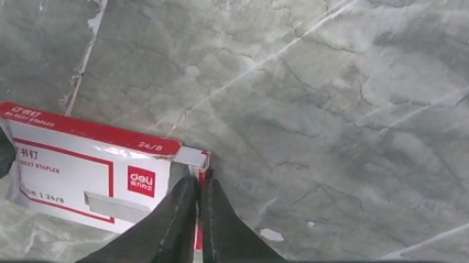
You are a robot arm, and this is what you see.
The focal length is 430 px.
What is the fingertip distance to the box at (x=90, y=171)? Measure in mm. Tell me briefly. approx 38 millimetres
